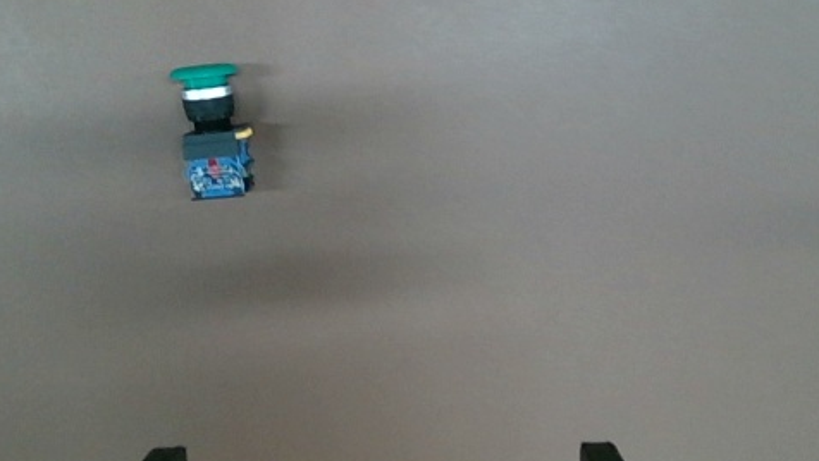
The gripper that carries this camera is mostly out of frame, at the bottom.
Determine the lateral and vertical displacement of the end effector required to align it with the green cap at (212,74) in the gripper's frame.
It's 11.2 cm left and 11.4 cm up.

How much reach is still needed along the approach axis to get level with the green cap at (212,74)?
23.4 cm along the approach axis.

